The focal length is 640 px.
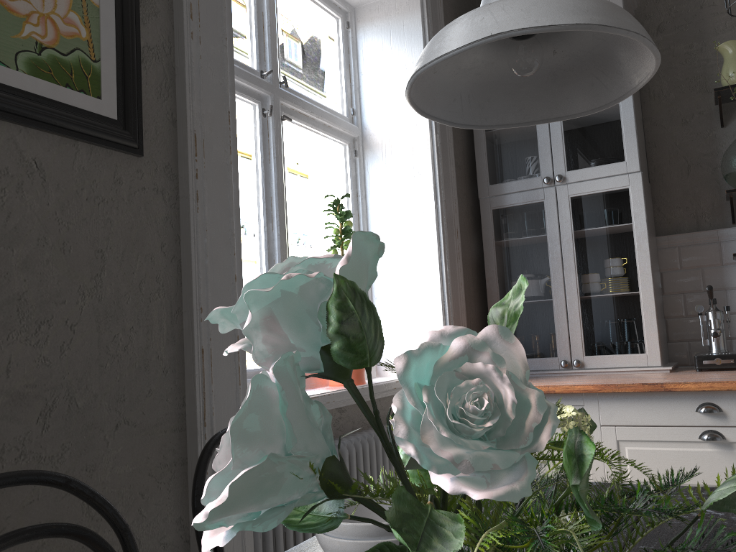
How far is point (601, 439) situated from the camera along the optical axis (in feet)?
8.35

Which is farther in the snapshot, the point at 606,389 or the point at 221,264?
the point at 606,389

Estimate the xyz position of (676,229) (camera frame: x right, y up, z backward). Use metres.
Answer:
(1.43, 0.24, -3.25)

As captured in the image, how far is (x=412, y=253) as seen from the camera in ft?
9.84

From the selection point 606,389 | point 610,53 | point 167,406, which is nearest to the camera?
point 610,53

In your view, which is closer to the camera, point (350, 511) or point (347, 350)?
point (347, 350)

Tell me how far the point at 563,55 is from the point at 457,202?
2.07 m

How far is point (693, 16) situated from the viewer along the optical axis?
327 cm

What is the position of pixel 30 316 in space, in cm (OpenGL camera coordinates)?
(-69, -8, -121)

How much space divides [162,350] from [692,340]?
2.62m

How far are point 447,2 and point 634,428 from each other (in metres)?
2.34

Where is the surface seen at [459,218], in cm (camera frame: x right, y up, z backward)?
(33, 29, -323)

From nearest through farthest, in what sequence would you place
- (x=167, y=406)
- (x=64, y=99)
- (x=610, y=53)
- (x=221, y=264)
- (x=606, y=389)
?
(x=610, y=53)
(x=64, y=99)
(x=167, y=406)
(x=221, y=264)
(x=606, y=389)

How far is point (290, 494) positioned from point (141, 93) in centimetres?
140

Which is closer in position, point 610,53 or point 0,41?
point 610,53

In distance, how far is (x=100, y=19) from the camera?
1.40 metres

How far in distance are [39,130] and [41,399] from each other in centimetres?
53

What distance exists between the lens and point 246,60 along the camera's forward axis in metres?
8.11

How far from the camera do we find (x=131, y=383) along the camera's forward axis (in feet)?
4.56

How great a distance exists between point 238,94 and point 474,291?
154 centimetres

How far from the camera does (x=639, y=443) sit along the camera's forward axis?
8.15ft

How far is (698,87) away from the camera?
324 cm

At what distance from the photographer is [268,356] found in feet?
1.11
